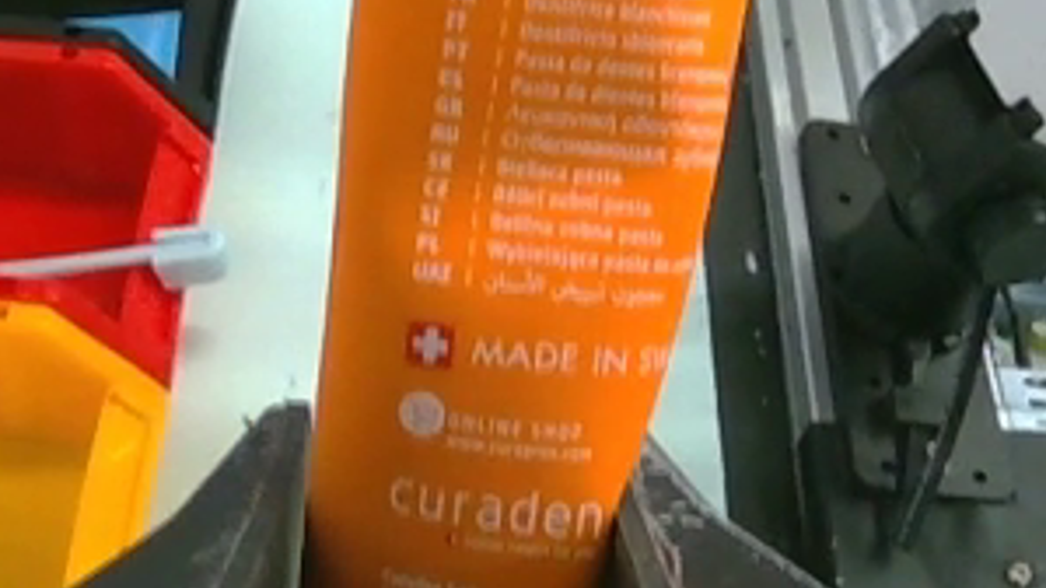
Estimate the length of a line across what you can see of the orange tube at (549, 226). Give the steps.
True size ≈ 3.0 cm
Opposite edges: (339, 193), (699, 251)
Size in the image = √((699 − 339)² + (251 − 193)²) = 365 px
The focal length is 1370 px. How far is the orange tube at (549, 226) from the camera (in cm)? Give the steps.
Distance from the camera = focal length × true size ÷ size in the image = 1370 × 3.0 ÷ 365 = 11.3 cm
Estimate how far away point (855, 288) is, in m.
0.600
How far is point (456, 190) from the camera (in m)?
0.106
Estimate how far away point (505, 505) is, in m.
0.110
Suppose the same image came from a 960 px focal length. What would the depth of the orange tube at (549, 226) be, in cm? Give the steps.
Distance from the camera = focal length × true size ÷ size in the image = 960 × 3.0 ÷ 365 = 7.9 cm
